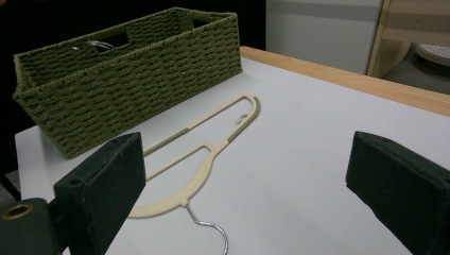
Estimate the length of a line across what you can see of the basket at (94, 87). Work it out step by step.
True span ≈ 36.9 cm
Edge pixels: (27, 111), (238, 48)
Apparent span = sqrt((238 - 27)^2 + (111 - 48)^2) = 220 px
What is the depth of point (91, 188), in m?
0.06
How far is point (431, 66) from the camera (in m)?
1.51
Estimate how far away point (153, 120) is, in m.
0.42
